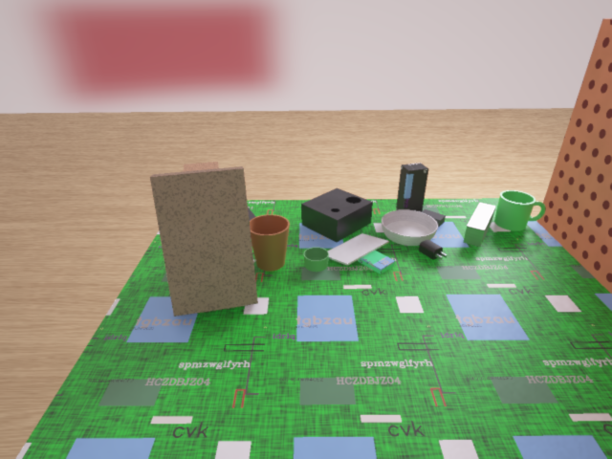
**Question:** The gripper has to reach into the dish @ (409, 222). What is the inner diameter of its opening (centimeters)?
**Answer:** 11.6

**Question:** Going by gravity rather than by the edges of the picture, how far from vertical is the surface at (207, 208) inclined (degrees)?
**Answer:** 15

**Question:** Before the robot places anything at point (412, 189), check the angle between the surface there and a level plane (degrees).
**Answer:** 90

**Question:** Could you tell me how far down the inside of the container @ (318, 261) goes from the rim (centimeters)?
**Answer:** 2.2

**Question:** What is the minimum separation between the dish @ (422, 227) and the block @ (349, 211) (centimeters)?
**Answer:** 2.9

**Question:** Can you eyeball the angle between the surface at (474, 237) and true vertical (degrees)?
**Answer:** 0

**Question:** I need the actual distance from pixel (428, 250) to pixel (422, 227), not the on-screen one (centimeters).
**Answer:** 12.1

